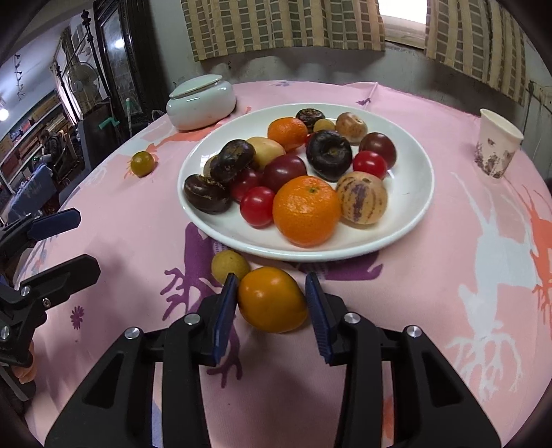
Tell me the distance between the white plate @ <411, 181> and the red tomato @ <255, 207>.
0.148 metres

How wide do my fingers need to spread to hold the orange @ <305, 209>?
0.045 metres

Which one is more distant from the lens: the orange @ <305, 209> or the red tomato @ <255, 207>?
the red tomato

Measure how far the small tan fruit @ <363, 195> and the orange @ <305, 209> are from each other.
0.042 metres

